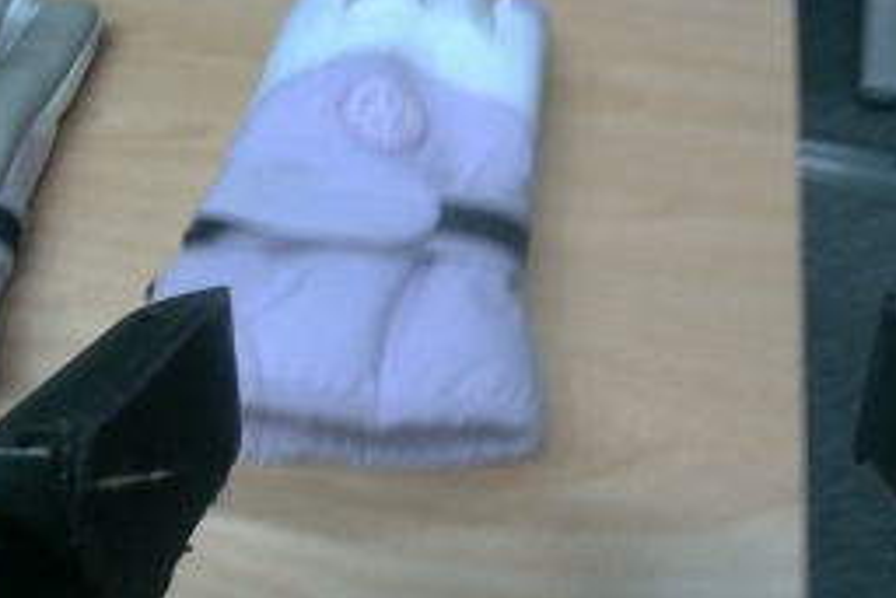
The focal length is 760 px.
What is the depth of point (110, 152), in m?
0.292
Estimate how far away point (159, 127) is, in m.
0.302
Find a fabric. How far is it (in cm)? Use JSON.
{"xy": [362, 229], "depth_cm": 21.2}
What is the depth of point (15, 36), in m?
0.307
